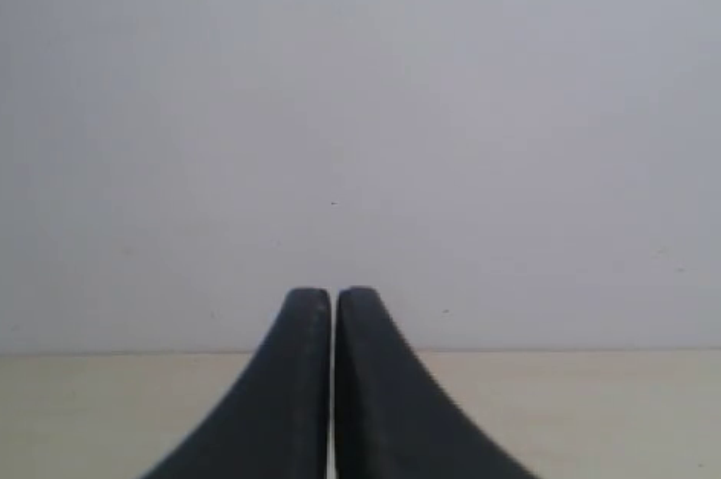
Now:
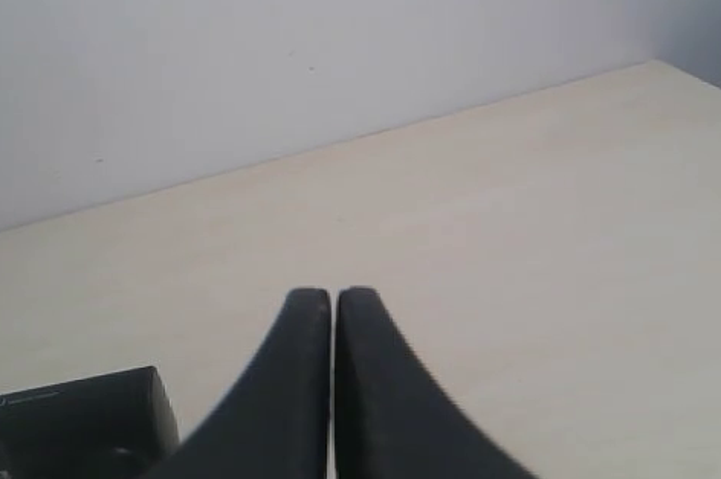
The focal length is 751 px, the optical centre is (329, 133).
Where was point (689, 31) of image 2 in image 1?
out of view
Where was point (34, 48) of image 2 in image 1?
[423, 207]
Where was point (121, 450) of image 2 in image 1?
out of view
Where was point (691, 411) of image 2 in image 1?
out of view
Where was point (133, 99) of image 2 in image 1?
[500, 265]
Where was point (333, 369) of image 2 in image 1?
on the gripper
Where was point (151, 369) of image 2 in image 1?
out of view
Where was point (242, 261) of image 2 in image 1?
[594, 478]
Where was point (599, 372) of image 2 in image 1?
out of view
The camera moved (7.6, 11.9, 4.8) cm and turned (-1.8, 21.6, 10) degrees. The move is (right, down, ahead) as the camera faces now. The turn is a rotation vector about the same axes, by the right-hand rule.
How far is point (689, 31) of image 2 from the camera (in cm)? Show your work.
Match in image 1: out of view, so can't triangulate
Depth by eye ≈ 72.2 cm
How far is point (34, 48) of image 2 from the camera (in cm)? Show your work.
Match in image 1: (423, 207)
Lens distortion: small
Without the rotation = (423, 207) rotated by (1.8, -21.6, -10) degrees = (147, 192)
Shift in y = 192 - 48 = 144 px
Pixels from centre = 192 - 133 = 59 px
Depth = (focal length × move down - pixels from centre × move ahead) / shift = (751 × 11.9 - 59 × 4.8) / 144 = (8936.9 - 283.2) / 144 = 8653.7 / 144 = 60.1 cm
